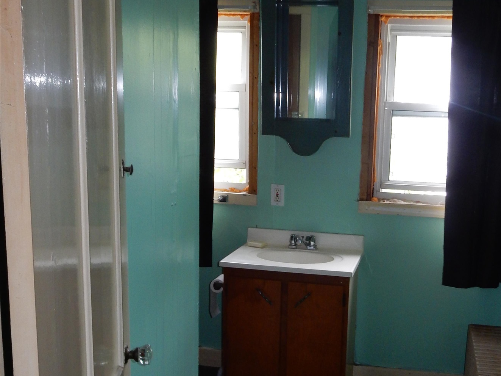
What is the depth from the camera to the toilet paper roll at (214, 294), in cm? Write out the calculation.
Edge pixels: (218, 275), (213, 318)
Physical size across the line of sight ≈ 21.4 cm
Size in pixels = √((218 − 213)² + (318 − 275)²) = 43 px
Focal length ≈ 630 px
Distance from the camera = focal length × physical size ÷ size in pixels = 630 × 21.4 ÷ 43 = 313.5 cm
